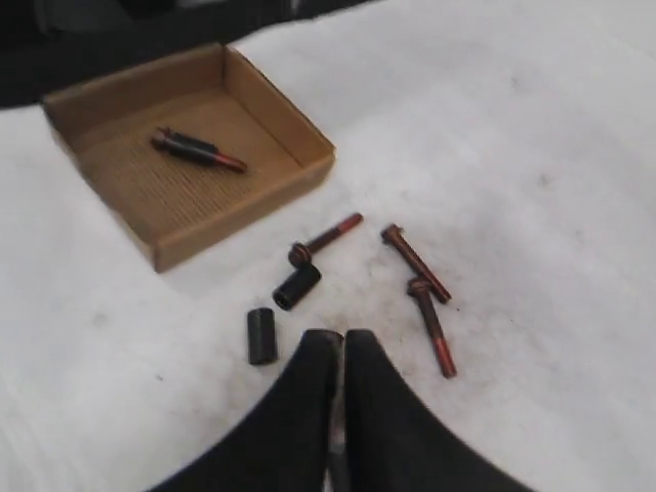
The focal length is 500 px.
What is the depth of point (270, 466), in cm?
6.5
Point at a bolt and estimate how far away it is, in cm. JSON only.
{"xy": [433, 325], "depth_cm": 35.9}
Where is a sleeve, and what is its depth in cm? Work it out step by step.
Location: (261, 335)
Endpoints: (260, 307), (263, 365)
Span in the image = √((263 - 260)² + (365 - 307)²) = 58 px
Actual span ≈ 3.6 cm
Distance = focal length · actual span / span in the image = 500 · 3.6 / 58 = 31.0 cm
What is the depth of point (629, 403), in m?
0.373
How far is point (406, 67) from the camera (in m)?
0.549
